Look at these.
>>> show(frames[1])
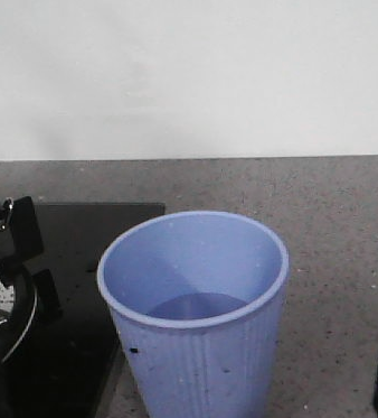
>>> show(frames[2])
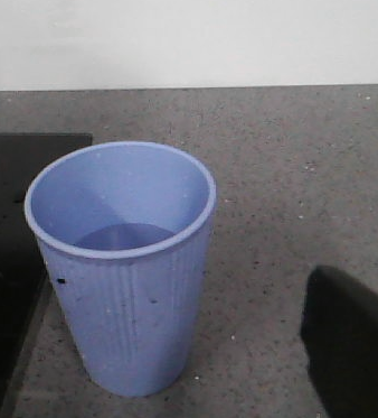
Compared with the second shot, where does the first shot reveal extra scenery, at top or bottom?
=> Top.
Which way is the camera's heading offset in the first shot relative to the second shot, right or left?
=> Left.
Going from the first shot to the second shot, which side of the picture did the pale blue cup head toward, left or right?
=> Left.
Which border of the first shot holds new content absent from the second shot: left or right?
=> Left.
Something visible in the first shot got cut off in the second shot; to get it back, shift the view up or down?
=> Up.
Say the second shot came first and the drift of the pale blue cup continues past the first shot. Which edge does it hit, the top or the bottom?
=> The bottom.
